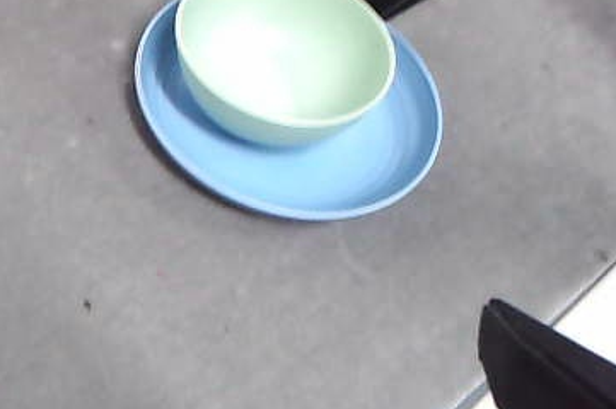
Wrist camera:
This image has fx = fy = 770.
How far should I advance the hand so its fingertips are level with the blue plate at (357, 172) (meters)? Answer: around 0.341 meters
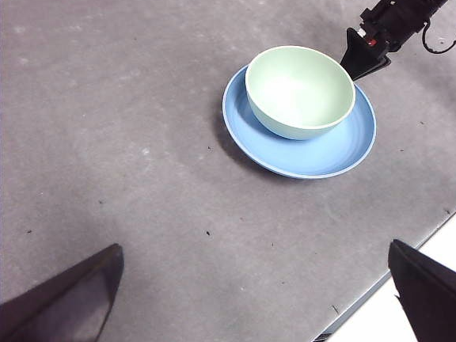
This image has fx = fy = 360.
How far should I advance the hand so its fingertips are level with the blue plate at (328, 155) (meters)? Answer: around 0.361 meters
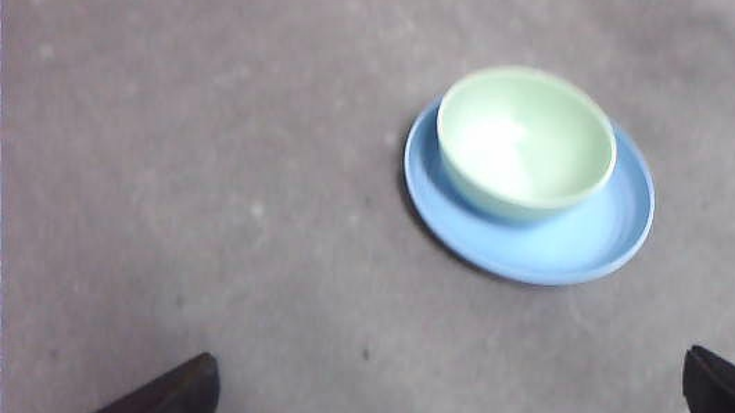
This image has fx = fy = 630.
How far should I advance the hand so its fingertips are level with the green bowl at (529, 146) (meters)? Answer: around 0.422 meters
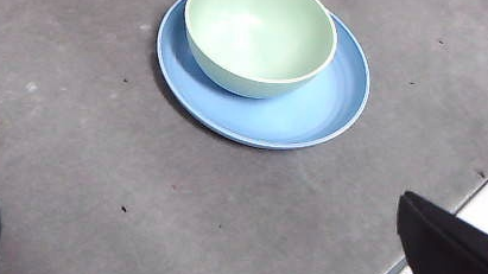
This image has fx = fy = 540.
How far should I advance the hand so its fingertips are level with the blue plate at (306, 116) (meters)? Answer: around 0.338 meters
